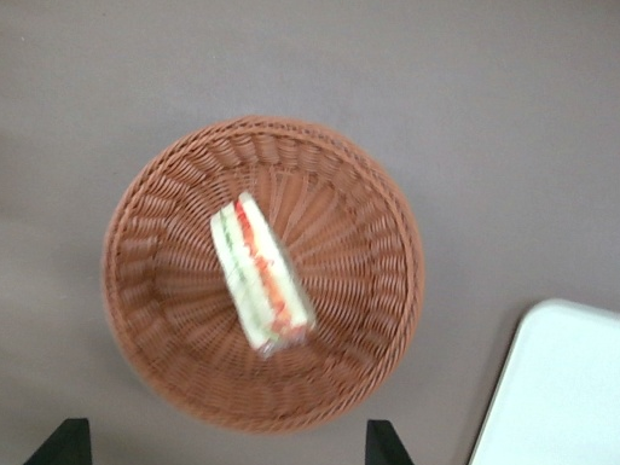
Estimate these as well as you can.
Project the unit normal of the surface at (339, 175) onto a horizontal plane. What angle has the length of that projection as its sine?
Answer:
About 64°.
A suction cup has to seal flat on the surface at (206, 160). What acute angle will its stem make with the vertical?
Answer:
About 62°.
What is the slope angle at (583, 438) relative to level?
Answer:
About 0°.
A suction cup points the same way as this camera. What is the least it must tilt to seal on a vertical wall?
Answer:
About 84°.
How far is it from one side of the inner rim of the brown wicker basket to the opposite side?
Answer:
About 27.5 centimeters.
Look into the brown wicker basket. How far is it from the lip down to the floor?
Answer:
About 4.6 centimeters.
